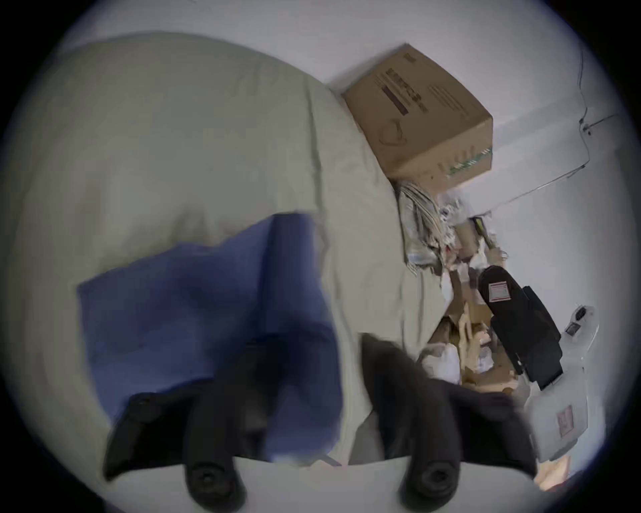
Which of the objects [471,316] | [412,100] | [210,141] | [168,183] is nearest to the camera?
[168,183]

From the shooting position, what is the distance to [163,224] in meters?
0.147

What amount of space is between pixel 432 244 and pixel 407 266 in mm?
216

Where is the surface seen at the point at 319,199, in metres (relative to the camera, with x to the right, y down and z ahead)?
(-0.003, -0.102, 0.325)

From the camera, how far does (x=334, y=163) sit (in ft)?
1.349

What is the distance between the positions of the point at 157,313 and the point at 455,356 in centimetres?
111.2

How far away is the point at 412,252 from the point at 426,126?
48.9 centimetres

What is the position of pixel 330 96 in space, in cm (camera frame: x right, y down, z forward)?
(4.0, -70.8, 63.7)

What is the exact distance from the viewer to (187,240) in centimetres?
16.3

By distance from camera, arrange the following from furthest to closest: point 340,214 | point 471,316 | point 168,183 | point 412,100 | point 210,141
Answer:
point 471,316
point 412,100
point 340,214
point 210,141
point 168,183

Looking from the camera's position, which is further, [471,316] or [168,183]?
[471,316]

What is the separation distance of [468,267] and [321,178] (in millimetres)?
1685

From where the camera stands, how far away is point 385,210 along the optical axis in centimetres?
52.5

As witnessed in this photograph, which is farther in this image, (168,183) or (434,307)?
(434,307)

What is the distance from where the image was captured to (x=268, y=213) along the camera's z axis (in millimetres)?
243

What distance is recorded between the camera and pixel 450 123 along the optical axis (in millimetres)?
456

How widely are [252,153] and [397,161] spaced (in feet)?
1.922

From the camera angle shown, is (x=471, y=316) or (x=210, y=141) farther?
(x=471, y=316)

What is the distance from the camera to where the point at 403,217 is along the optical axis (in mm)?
586

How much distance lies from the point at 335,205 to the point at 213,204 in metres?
0.223

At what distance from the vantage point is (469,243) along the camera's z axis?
1354 millimetres

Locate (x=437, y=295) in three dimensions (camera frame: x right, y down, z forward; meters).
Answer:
(0.462, 0.150, 0.654)

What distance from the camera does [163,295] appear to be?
11.7cm
